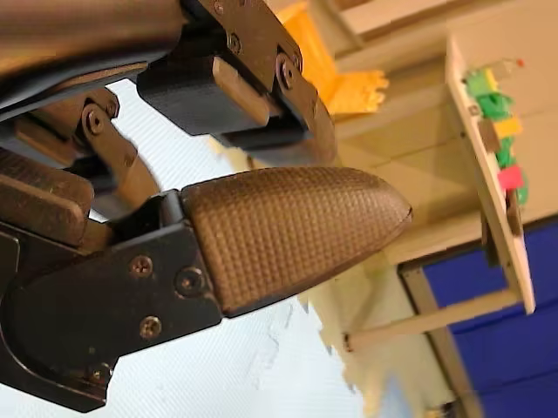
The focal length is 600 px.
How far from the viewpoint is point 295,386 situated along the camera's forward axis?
0.510m

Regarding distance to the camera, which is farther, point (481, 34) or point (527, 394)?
point (527, 394)

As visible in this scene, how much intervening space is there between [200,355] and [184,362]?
0.064 ft

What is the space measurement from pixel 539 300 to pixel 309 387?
2.765m

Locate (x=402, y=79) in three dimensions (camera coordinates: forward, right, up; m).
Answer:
(2.181, 0.658, 0.632)

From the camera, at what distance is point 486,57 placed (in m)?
2.256

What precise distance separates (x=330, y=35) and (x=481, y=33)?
2.355 ft

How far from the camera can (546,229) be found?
262.5 centimetres

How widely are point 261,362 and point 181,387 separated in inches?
4.34

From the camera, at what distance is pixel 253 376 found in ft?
1.501

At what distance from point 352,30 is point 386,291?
115.4 cm

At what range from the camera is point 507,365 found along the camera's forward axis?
3.039 meters

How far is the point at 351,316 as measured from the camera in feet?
6.970

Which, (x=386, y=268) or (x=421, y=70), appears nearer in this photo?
(x=421, y=70)

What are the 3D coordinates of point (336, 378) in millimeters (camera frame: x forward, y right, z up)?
(588, 103, -144)

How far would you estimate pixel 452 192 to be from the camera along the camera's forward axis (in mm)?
2488

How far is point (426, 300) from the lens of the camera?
2.890m

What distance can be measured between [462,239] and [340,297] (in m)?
0.897

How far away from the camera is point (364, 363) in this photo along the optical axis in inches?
80.15

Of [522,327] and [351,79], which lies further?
[522,327]

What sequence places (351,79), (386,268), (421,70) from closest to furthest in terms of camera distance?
(351,79) → (421,70) → (386,268)

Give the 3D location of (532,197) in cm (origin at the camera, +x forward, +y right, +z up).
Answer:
(251.6, 144.0, 20.3)

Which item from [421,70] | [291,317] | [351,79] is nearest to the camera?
[291,317]
